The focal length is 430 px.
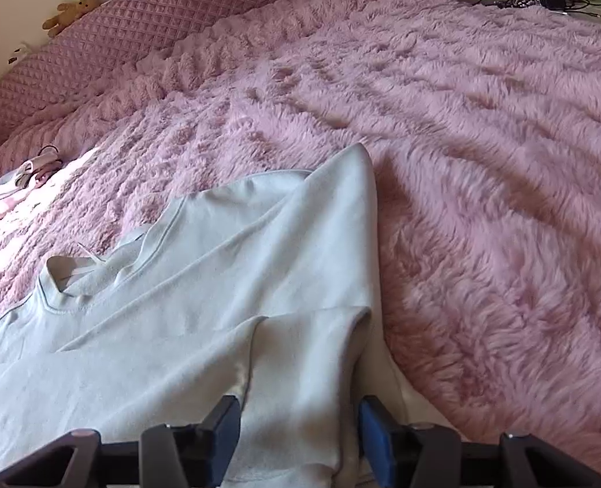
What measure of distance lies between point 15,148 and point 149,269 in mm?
1596

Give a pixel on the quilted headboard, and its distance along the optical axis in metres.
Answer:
(167,12), 1.604 metres

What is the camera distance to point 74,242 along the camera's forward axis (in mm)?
480

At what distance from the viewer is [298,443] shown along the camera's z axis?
13.1cm

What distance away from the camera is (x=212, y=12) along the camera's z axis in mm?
1611

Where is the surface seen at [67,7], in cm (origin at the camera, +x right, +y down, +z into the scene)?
(-112.2, -120.9, 168.1)

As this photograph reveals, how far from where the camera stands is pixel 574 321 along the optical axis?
14.4cm

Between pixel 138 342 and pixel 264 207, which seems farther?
pixel 264 207

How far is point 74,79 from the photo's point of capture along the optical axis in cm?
167.2

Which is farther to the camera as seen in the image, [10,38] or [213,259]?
[10,38]

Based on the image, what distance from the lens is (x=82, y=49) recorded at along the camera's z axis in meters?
1.641

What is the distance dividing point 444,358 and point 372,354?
0.095ft

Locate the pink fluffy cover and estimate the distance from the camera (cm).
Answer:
(565,192), 20.6 cm

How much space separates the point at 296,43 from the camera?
123.9 cm

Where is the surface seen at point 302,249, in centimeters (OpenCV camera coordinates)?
(0.1, 0.3, 25.1)

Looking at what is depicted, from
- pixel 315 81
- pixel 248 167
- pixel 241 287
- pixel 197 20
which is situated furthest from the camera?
pixel 197 20

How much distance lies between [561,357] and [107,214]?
527 millimetres

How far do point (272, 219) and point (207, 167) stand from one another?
0.705 feet

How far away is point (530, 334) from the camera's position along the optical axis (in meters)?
0.150
